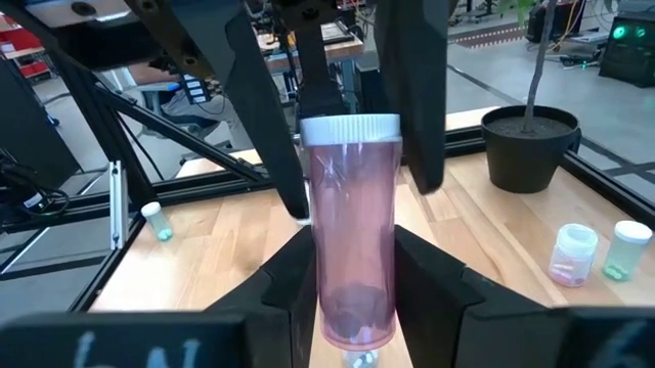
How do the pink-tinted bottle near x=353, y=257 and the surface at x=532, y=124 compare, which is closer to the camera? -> the pink-tinted bottle near x=353, y=257
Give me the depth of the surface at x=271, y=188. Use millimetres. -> 621 millimetres, roughly.
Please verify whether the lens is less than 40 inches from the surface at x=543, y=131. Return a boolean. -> true
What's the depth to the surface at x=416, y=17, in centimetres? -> It's 8.2 centimetres away.
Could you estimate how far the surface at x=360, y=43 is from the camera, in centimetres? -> Maybe 203.5 centimetres.
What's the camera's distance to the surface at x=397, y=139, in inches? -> Maybe 3.4 inches.
